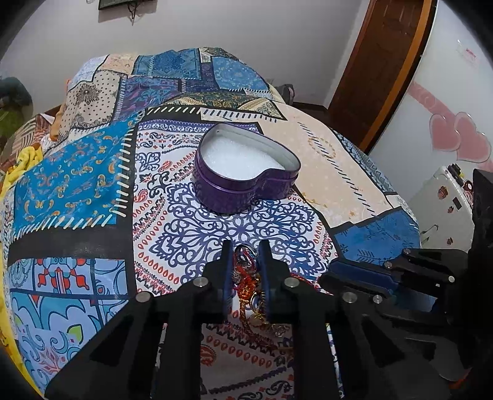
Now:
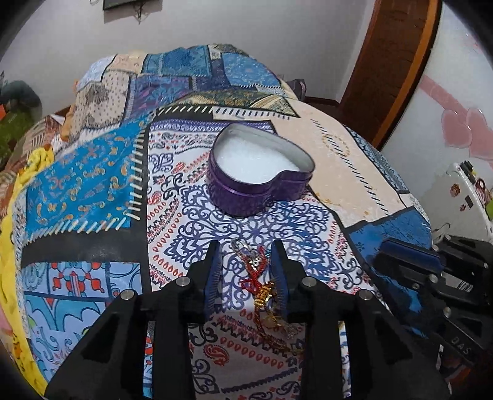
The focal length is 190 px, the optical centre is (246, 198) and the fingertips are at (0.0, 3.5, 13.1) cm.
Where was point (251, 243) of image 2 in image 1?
[236, 240]
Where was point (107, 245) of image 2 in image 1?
[93, 241]
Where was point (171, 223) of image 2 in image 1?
[156, 220]
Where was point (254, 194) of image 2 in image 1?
[239, 191]
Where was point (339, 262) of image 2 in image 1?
[324, 262]
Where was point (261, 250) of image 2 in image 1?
[246, 247]
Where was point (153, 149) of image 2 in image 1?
[140, 148]
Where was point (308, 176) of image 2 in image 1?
[293, 175]
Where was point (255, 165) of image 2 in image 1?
[241, 163]
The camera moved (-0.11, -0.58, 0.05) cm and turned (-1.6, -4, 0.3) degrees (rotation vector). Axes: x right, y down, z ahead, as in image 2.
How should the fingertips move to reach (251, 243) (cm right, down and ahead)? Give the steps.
In image 1: (236, 240)
Lens distortion: small
Without the rotation = (236, 240) rotated by (1.6, 4, -0.3) degrees = (249, 234)
Shift in y = 234 - 243 = -9 px, too small to triangulate
Estimated depth ≈ 14.1 cm
Right of the camera = (x - centre x) × depth / focal length = (251 - 246) × 14.1 / 190 = 0.4 cm
Down from the camera = (y - centre y) × depth / focal length = (243 - 198) × 14.1 / 190 = 3.3 cm
From the fingertips = (right, down, depth) - fingertips = (0.4, 3.3, 14.1) - (0.0, 3.5, 13.1) = (0.4, -0.2, 1.0) cm
Is that point where the fingertips would close? maybe
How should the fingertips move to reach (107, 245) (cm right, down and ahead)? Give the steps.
In image 1: (93, 241)
Lens distortion: too large to triangulate
Estimated depth ≈ 11.6 cm
Right of the camera ≈ -11.0 cm
Down from the camera ≈ 3.7 cm
From the fingertips = (right, down, depth) - fingertips = (-11.0, 3.7, 11.6) - (0.0, 3.5, 13.1) = (-11.0, 0.2, -1.5) cm
Is that point where the fingertips would close? no
